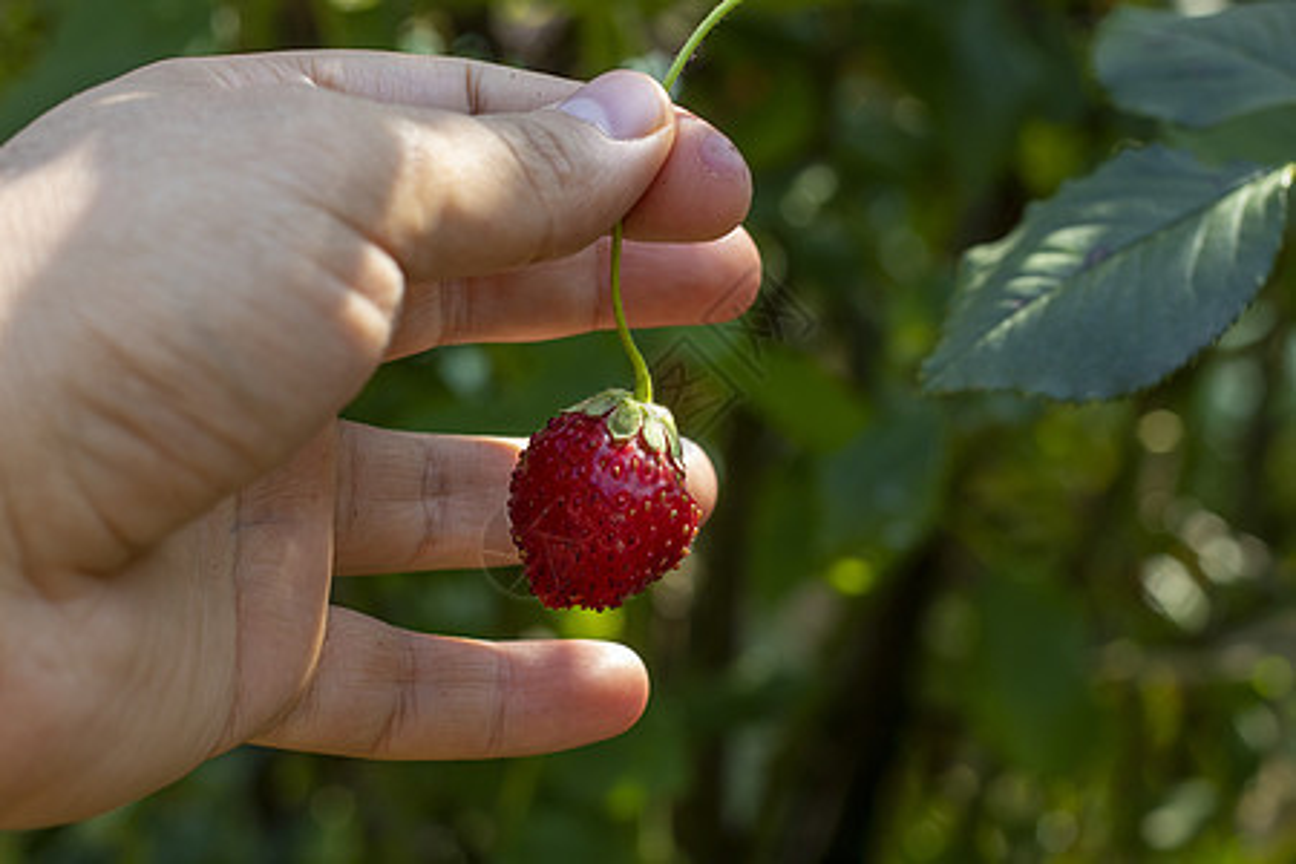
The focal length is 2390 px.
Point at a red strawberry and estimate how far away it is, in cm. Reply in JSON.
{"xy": [600, 502], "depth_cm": 32.8}
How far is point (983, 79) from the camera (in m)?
0.462
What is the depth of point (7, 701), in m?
0.297
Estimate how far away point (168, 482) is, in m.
0.289
